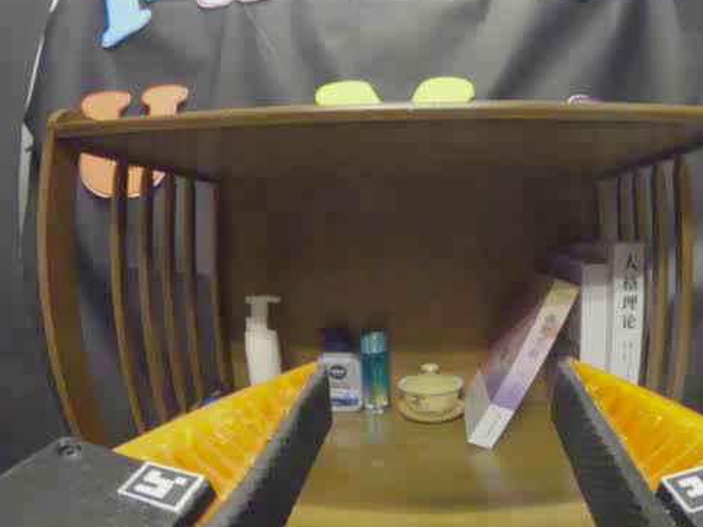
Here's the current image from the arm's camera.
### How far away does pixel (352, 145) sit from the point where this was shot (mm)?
367 millimeters.

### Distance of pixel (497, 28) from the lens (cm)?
89.4 centimeters.

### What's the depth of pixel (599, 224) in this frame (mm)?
550 millimeters.

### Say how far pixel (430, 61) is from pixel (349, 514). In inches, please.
38.3 inches.

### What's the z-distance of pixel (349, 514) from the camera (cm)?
36.5 centimeters.

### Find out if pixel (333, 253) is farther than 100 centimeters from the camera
No.

